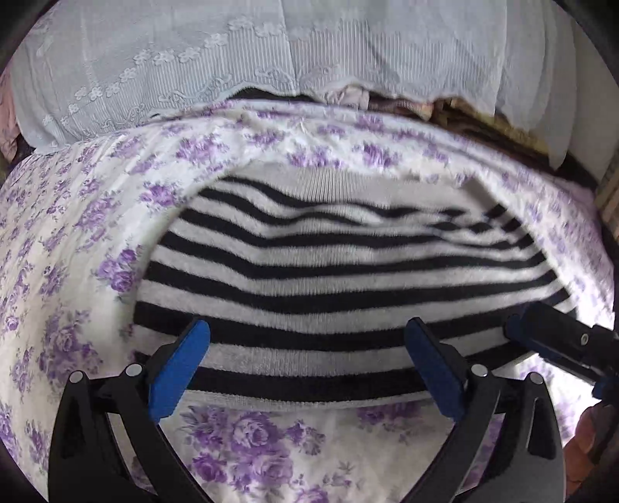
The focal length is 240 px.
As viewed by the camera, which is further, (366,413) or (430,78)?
(430,78)

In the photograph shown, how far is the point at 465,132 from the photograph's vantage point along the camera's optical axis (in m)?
0.403

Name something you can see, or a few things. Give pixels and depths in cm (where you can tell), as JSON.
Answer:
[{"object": "purple-flowered blanket", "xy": [77, 232]}, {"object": "black-and-white striped fuzzy sweater", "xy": [348, 271], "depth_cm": 16.1}]

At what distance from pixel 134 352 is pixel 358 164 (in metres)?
0.298

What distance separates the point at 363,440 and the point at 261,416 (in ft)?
0.187

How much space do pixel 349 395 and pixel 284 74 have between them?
1.692 ft

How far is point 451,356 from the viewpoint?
0.236 ft

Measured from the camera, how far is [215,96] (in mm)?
396

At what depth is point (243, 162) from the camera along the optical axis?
0.888 feet

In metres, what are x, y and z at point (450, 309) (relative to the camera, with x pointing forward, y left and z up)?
(0.138, -0.099, -0.038)

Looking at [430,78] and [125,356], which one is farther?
[430,78]

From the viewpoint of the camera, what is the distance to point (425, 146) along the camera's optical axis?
11.80 inches

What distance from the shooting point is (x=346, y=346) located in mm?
126

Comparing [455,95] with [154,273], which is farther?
[455,95]

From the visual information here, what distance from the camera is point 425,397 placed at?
0.110 meters

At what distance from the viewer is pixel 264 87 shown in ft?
1.294

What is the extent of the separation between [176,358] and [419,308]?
0.139 m

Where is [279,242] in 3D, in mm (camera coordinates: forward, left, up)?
(180, 20, 9)
